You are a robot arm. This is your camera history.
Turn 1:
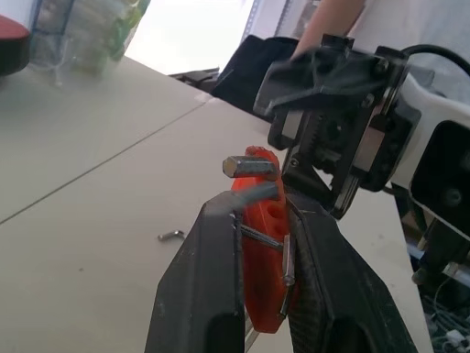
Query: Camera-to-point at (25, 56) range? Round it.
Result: 44 centimetres
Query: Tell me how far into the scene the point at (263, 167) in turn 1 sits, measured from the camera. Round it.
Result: 9 centimetres
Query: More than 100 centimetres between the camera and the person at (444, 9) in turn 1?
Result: No
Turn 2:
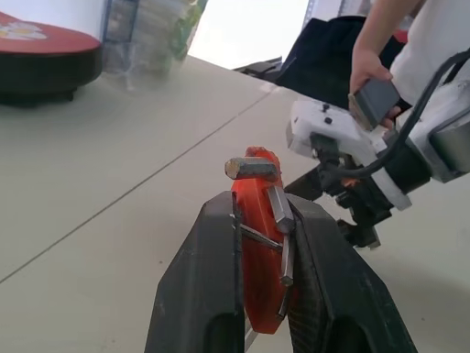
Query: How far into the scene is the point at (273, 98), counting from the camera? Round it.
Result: 68 centimetres
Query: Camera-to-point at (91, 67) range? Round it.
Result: 45 centimetres
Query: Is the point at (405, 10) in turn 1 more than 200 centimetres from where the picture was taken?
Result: No
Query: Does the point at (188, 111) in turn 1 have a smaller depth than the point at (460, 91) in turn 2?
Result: No
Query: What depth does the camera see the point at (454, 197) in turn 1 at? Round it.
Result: 15 centimetres
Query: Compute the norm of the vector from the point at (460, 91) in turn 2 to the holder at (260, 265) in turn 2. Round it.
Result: 24 centimetres
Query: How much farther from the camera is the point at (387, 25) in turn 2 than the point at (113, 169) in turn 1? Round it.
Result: 36 centimetres
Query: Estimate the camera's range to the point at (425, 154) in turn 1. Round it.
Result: 16 centimetres
